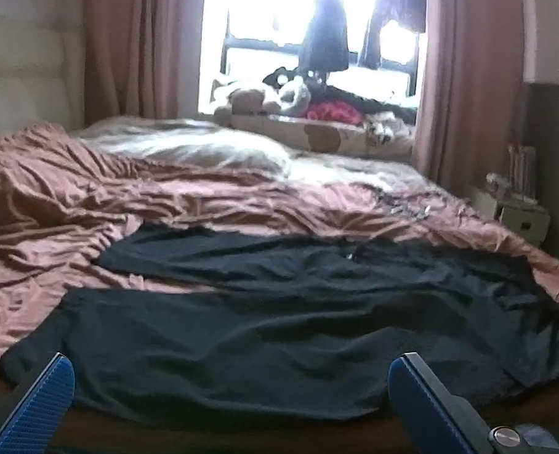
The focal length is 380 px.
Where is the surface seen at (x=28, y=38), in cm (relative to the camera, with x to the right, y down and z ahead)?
(-100.5, -80.9, 117.3)

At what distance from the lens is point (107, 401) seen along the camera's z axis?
0.979 ft

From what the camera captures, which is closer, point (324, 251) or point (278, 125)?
point (324, 251)

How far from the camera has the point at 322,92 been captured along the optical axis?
205.9cm

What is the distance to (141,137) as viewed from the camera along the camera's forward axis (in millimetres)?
1371

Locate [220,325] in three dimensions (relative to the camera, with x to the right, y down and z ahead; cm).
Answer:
(-7.3, 12.3, 45.8)

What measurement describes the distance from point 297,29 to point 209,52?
2.317ft

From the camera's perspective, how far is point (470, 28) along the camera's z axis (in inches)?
63.94

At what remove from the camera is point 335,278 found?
0.65 m

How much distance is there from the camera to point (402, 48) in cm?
234.2

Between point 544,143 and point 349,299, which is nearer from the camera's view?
point 349,299

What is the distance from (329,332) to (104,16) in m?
1.81

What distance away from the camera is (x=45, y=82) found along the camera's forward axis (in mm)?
1353

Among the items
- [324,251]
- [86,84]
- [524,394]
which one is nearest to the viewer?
[524,394]

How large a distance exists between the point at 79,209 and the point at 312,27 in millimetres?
1763

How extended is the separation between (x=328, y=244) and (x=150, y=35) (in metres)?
1.43

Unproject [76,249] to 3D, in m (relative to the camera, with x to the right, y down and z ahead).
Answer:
(-0.378, 0.040, 0.636)

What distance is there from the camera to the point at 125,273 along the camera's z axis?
1.883ft

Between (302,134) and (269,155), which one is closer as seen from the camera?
(269,155)

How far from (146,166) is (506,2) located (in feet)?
7.01

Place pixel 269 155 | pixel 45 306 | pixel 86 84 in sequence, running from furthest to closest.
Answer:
pixel 86 84 > pixel 269 155 > pixel 45 306

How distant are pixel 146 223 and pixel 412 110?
180.9 centimetres

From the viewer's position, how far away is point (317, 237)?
0.82 m
